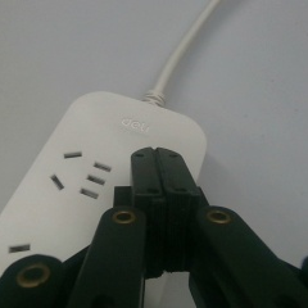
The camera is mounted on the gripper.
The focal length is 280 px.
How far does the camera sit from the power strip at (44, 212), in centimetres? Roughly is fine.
Approx. 11 centimetres.
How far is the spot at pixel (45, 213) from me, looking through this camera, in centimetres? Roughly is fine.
Approx. 11 centimetres.
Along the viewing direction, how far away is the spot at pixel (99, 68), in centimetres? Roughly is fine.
Approx. 19 centimetres.
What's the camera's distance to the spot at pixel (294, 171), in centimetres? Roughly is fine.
Approx. 17 centimetres.
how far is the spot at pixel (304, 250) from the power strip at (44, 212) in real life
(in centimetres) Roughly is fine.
Approx. 12 centimetres.
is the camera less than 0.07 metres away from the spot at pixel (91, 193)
No.
